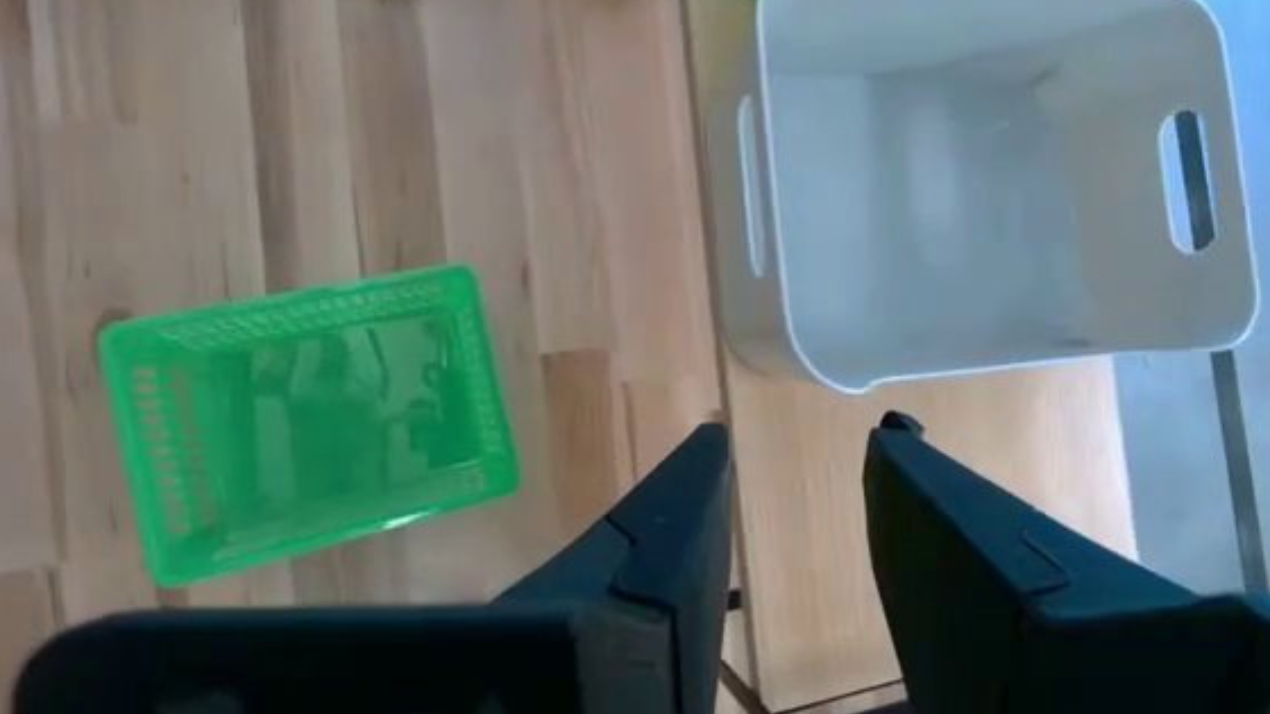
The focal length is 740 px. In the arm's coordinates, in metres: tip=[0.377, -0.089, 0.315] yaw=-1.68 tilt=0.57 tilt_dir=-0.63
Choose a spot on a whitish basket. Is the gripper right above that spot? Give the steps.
Whitish basket: pixel (989, 166)
Where the gripper would land: (575, 429)
Gap right in the picture: about 0.170 m
Gap up in the picture: about 0.122 m
Picture right, in the arm's axes = (cos(yaw), sin(yaw)) = (cos(-1.68), sin(-1.68)) = (-0.109, -0.994)
Picture up, in the arm's axes = (-sin(yaw), cos(yaw)) = (0.994, -0.109)
Move = gap right * picture right + gap up * picture up = 0.170 * (-0.109, -0.994) + 0.122 * (0.994, -0.109) = (0.103, -0.182) m
New position = tip + move = (0.377, -0.089) + (0.103, -0.182) = (0.480, -0.271) m
Length of the move = sqrt(0.103^2 + (-0.182)^2) = 0.209 m
Lined up (within 0.02 m)? 0.209 >= 0.02, so no
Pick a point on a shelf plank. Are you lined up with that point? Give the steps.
Shelf plank: pixel (1014, 434)
Where the gripper would land: (575, 429)
Gap right in the picture: about 0.184 m
Gap up in the picture: about -0.001 m
Picture right, in the arm's axes = (cos(yaw), sin(yaw)) = (cos(-1.68), sin(-1.68)) = (-0.109, -0.994)
Picture up, in the arm's axes = (-sin(yaw), cos(yaw)) = (0.994, -0.109)
Move = gap right * picture right + gap up * picture up = 0.184 * (-0.109, -0.994) + (-0.001) * (0.994, -0.109) = (-0.021, -0.183) m
New position = tip + move = (0.377, -0.089) + (-0.021, -0.183) = (0.356, -0.272) m
Length of the move = sqrt((-0.021)^2 + (-0.183)^2) = 0.184 m
Lined up (within 0.02 m)? 0.184 >= 0.02, so no
